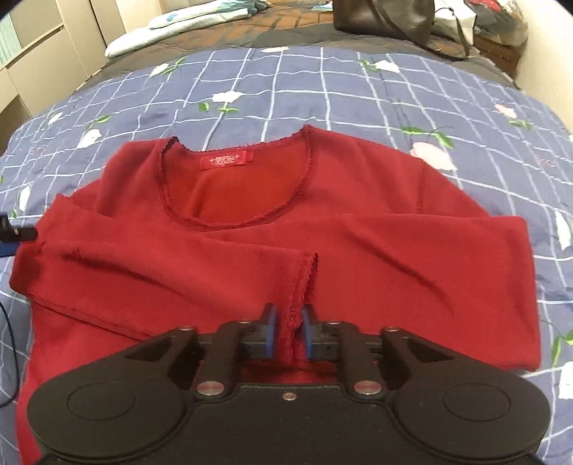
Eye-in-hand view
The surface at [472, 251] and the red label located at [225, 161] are 0.25 m apart.
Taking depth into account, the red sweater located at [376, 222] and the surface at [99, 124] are 0.47 m apart.
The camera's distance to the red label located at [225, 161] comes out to 0.26 m.
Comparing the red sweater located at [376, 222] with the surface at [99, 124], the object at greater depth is the surface at [99, 124].
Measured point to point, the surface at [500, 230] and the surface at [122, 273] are 0.34 m apart.
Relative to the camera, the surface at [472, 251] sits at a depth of 0.19 m.
